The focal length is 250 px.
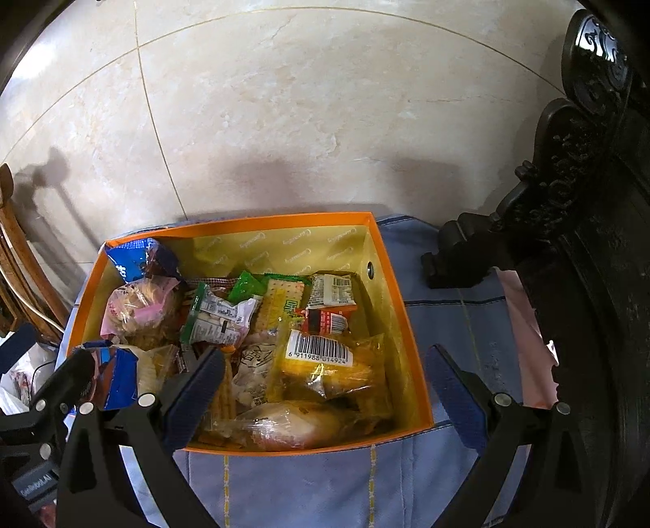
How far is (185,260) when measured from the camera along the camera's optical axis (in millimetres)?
269

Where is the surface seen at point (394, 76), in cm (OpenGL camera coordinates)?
(6.9, 20.3, -19.1)

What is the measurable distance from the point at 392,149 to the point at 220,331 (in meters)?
0.279

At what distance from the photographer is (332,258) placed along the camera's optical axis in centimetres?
29.8

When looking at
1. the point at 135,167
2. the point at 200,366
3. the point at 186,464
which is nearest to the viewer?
the point at 200,366

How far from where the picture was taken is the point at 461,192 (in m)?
0.310

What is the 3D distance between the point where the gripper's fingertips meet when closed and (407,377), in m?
0.083

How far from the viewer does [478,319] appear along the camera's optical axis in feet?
1.000

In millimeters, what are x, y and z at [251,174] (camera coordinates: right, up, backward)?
(-97, 129, -293)

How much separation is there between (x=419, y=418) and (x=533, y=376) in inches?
10.56

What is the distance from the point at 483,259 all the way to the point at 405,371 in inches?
8.26

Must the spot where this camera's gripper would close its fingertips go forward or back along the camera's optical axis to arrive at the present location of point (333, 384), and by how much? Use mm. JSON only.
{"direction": "forward", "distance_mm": 48}

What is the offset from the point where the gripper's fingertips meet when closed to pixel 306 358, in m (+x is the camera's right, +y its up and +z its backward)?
(-0.017, -0.024, -0.047)

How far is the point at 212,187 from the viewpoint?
0.306 m

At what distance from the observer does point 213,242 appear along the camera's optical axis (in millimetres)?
255

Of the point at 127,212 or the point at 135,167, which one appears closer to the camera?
the point at 135,167

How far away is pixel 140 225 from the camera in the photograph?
351mm

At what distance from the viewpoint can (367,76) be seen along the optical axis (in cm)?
19.3

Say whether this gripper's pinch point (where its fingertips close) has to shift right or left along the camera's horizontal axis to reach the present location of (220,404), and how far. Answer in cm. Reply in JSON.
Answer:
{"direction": "left", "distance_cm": 9.2}

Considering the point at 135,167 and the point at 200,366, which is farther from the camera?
the point at 135,167

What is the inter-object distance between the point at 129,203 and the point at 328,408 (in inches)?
16.42

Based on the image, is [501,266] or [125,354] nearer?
[125,354]

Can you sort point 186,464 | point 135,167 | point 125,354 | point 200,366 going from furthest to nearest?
point 135,167
point 186,464
point 125,354
point 200,366

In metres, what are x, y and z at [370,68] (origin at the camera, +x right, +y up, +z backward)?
(0.043, 0.207, -0.185)

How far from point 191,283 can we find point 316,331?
183 millimetres

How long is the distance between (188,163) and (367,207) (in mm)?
253

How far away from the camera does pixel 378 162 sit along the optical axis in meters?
0.282
